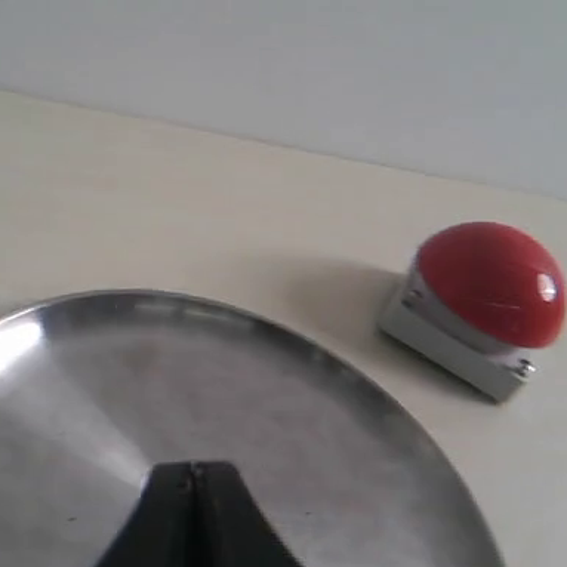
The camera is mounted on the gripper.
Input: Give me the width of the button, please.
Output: It's about 86 mm across.
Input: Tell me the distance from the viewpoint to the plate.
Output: Maybe 302 mm.
